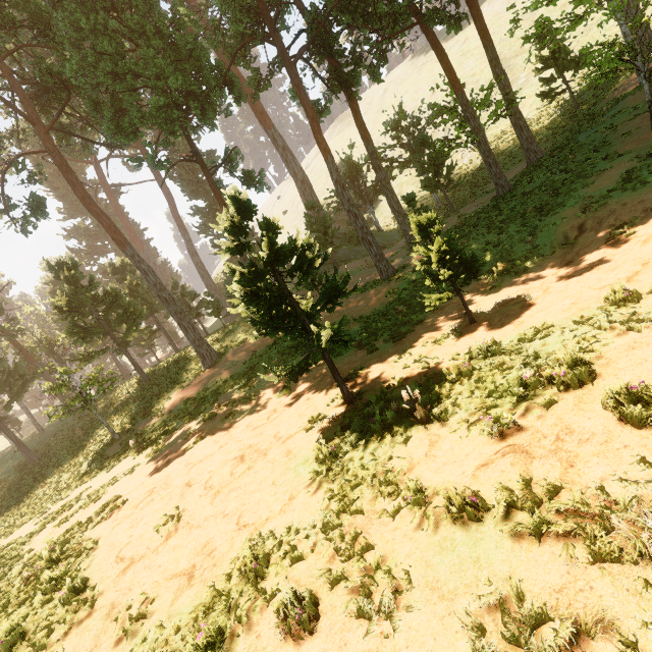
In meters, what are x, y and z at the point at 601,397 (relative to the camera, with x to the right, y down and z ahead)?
(4.00, 1.04, 4.73)

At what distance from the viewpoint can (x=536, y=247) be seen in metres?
12.7

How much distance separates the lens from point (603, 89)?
22969 mm

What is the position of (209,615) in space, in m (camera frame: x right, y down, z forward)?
(-1.76, 4.37, 4.91)

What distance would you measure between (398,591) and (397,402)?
4.04m

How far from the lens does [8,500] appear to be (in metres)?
21.0

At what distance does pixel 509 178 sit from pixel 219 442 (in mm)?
24962

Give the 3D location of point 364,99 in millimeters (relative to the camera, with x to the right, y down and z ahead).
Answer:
(8972, -53235, 76562)

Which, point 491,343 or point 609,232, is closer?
point 491,343

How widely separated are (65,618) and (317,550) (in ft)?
16.9

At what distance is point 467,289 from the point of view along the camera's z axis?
13367 millimetres

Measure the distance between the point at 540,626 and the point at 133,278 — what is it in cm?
3598

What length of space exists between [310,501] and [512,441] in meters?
3.69

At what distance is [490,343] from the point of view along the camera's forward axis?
24.9 feet

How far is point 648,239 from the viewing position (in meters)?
8.30

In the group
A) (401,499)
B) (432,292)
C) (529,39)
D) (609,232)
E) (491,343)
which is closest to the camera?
(401,499)

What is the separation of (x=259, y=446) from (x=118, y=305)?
23.2 meters

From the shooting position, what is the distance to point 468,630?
125 inches

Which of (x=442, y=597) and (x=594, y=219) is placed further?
(x=594, y=219)

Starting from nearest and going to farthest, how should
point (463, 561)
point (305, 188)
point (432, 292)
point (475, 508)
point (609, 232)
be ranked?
point (463, 561) → point (475, 508) → point (609, 232) → point (432, 292) → point (305, 188)

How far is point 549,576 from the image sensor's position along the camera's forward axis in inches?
127

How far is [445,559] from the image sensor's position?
393 cm

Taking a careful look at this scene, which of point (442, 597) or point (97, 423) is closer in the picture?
point (442, 597)
